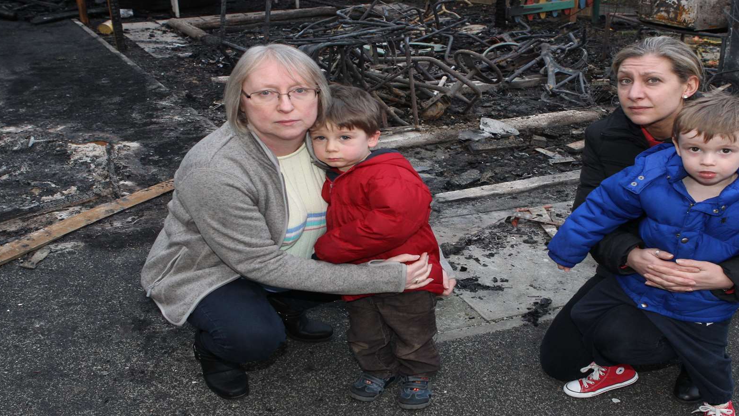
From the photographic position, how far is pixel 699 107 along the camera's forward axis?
7.25 feet

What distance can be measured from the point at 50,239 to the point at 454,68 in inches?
189

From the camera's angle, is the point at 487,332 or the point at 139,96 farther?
the point at 139,96

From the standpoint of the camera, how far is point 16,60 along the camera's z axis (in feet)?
28.9

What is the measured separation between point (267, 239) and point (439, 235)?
1.71 meters

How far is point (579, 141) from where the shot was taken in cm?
578

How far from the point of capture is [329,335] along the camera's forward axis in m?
3.09

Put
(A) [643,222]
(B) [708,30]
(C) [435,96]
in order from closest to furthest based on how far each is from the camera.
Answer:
(A) [643,222], (C) [435,96], (B) [708,30]

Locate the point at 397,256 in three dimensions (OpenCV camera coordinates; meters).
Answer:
(0.10, 0.17, 2.52)

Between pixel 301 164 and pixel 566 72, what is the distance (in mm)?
5317

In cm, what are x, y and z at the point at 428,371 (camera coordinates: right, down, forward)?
(22, 61, 267)

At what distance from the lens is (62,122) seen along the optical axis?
19.9ft

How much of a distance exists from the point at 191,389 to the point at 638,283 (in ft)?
5.62

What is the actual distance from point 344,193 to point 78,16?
11.1 meters

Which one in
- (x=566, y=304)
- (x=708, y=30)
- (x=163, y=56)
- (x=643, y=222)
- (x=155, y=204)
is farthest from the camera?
(x=163, y=56)

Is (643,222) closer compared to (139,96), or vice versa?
(643,222)

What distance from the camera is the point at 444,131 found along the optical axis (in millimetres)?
5874

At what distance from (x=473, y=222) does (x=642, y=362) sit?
1.74 meters

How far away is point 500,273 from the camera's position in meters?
3.61

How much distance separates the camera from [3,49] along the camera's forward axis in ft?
31.1

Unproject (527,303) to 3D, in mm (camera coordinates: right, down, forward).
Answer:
(738, 445, 3345)

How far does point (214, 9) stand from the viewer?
13.0 m

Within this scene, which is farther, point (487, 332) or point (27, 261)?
point (27, 261)
